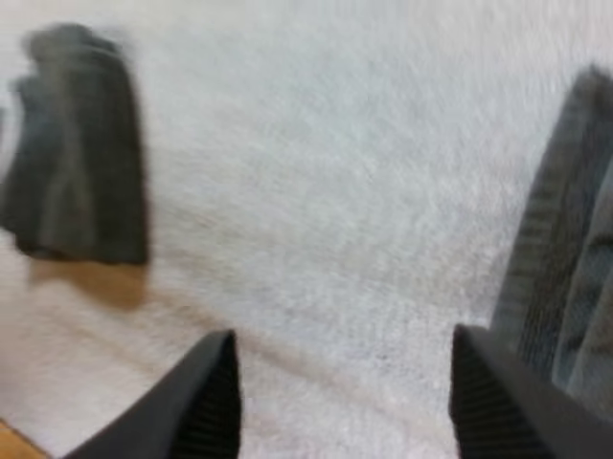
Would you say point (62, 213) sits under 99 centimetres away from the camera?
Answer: yes
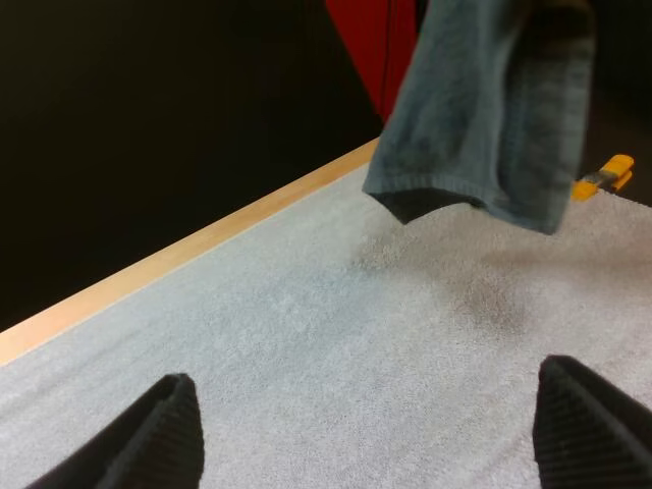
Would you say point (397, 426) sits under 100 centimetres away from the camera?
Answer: yes
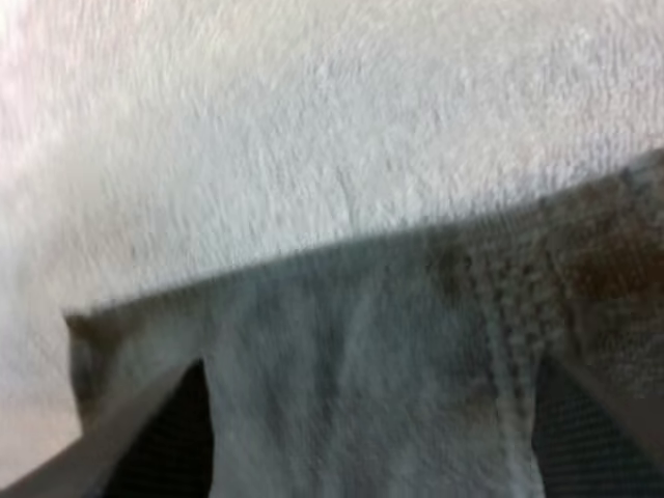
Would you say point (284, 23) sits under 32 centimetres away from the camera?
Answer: yes
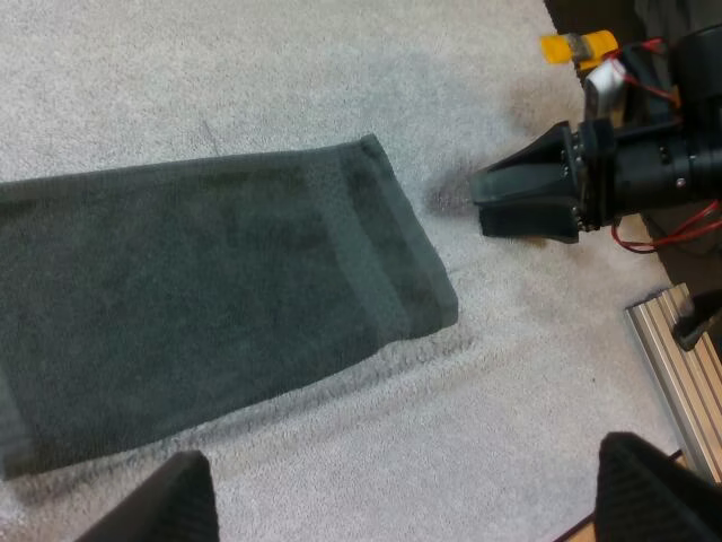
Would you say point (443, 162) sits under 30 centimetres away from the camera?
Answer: no
